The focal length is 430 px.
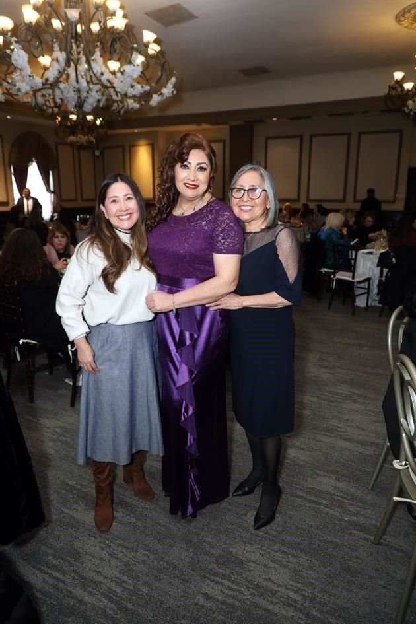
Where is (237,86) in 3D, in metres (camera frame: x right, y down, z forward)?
(0.57, -4.38, 8.46)

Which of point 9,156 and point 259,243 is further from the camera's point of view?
point 9,156

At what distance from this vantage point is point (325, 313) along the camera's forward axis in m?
5.88

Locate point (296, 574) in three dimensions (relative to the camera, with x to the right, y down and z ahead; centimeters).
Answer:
(36, 107, 177)

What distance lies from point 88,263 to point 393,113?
10.6 m

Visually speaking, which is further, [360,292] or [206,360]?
[360,292]

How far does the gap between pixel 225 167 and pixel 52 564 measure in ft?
38.7

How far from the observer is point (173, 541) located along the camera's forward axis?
76.2 inches

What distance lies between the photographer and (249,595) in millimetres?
1678

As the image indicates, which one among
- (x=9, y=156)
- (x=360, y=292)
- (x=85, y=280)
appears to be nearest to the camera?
(x=85, y=280)

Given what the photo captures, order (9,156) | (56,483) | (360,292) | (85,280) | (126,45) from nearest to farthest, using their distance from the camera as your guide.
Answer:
(85,280) → (56,483) → (126,45) → (360,292) → (9,156)

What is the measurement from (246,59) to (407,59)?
2.47 m

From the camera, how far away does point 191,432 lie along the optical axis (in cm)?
184

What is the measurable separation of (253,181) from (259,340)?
2.15 ft

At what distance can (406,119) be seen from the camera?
31.1ft

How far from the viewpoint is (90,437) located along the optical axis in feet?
6.23

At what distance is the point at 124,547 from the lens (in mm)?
1903

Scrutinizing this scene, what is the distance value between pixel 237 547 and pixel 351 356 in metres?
2.78

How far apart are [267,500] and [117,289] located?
1.21 m

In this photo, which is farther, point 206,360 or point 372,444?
point 372,444

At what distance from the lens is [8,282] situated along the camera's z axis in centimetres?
309

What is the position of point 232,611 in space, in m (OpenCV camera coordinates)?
(0.09, 1.11, 1.61)

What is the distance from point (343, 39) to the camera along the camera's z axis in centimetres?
580
